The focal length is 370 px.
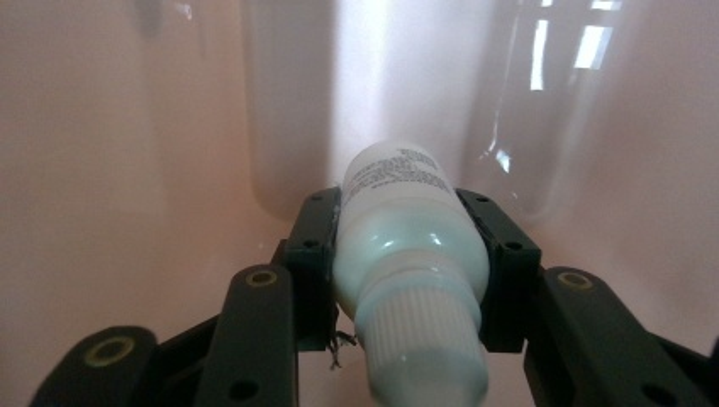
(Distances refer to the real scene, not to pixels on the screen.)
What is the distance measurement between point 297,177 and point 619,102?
0.458 ft

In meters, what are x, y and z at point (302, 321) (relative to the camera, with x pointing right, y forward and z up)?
(-0.012, 0.079, -0.026)

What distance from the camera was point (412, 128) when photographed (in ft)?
0.517

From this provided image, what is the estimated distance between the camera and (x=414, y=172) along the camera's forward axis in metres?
0.088

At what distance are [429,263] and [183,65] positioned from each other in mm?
132

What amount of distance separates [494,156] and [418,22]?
6.5cm

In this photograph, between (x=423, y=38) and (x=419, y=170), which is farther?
(x=423, y=38)

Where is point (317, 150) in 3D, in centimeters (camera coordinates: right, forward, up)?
(-1.8, 16.3, 2.3)

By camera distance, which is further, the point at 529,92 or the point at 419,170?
the point at 529,92

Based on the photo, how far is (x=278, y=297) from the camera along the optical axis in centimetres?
6.6

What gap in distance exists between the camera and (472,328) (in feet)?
0.204

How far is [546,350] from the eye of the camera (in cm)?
6.8

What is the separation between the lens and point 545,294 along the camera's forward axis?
69 mm

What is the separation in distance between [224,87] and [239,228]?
67 millimetres

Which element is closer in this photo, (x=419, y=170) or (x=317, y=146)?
(x=419, y=170)

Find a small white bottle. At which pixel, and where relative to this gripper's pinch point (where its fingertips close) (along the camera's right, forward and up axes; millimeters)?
[407,246], offset (1, -40, -2)

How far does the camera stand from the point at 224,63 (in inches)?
5.78

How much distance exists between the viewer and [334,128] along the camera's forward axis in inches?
6.23
